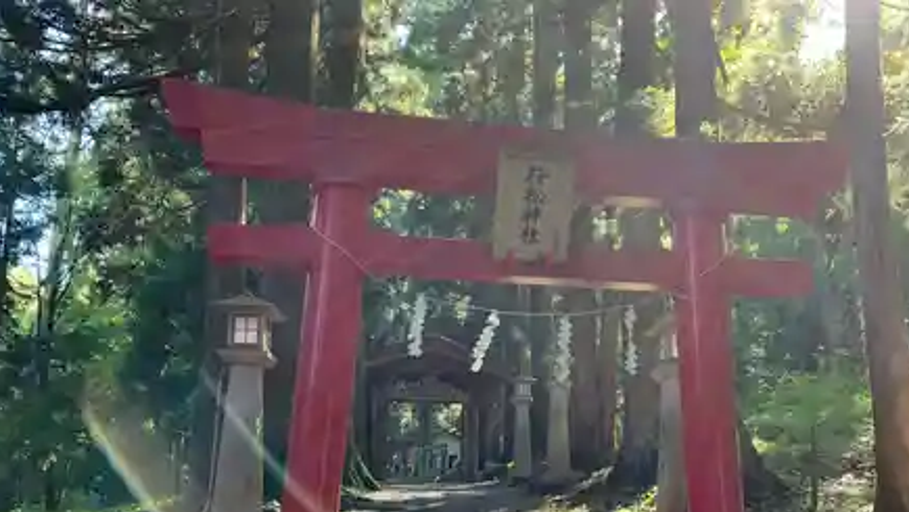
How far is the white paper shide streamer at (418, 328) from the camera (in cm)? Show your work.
Edges: (421, 292), (413, 357)
Actual span ≈ 40.1 cm
Span in pixels = √((421 − 413)² + (357 − 292)²) = 65 px
Focal length ≈ 1000 px
Depth = focal length × actual span ÷ span in pixels = 1000 × 40.1 ÷ 65 = 616.9 cm
